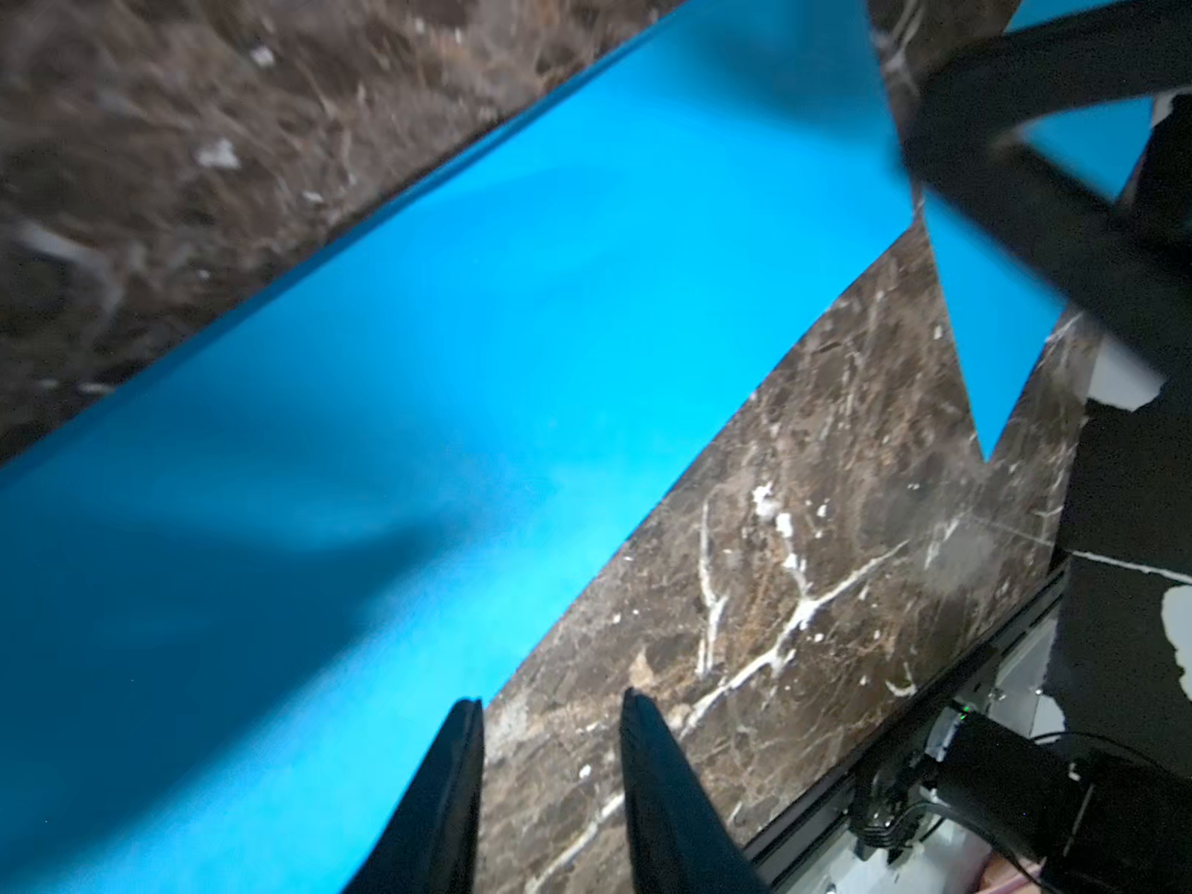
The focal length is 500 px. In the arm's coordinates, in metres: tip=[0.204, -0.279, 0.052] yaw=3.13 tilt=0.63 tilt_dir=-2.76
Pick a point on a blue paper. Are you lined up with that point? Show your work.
Blue paper: pixel (297, 544)
Where the gripper would land if lowered vertically: (450, 605)
Gap right in the picture ~ -0.034 m
Gap up in the picture ~ 0.025 m
Picture right, in the arm's axes = (cos(yaw), sin(yaw)) = (cos(3.13), sin(3.13)) = (-1.000, 0.012)
Picture up, in the arm's axes = (-sin(yaw), cos(yaw)) = (-0.012, -1.000)
Move = gap right * picture right + gap up * picture up = -0.034 * (-1.000, 0.012) + 0.025 * (-0.012, -1.000) = (0.034, -0.025) m
Target = tip + move = (0.204, -0.279) + (0.034, -0.025) = (0.238, -0.304) m
Length of the move = sqrt(0.034**2 + (-0.025)**2) = 0.042 m
Lined up (within 0.02 m)? 0.042 >= 0.02, so no
